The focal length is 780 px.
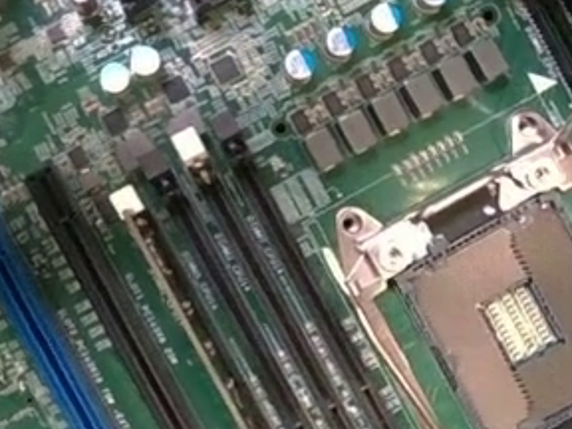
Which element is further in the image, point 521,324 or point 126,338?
point 521,324

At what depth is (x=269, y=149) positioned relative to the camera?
21.9 centimetres

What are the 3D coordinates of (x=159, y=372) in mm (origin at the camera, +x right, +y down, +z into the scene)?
(-34, 42, 208)

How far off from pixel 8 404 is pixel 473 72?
15.9cm

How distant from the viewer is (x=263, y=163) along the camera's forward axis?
0.717ft

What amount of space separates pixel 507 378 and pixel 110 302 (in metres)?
0.112

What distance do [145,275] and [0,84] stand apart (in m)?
0.067

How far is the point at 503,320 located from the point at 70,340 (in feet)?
0.398

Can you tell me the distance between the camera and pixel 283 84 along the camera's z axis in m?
0.219

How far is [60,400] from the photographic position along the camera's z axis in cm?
20.2

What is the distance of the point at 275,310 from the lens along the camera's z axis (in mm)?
213

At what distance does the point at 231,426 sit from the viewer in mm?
218

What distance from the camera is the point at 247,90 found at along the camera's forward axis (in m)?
0.218

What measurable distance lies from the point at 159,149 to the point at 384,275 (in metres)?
0.070

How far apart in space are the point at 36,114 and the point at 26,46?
1.9cm

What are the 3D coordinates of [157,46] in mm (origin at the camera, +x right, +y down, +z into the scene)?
(-36, -47, 215)

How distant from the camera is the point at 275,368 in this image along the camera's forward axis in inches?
8.41

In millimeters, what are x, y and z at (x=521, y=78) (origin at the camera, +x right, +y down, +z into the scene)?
(66, -38, 225)

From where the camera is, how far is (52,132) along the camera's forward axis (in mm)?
213
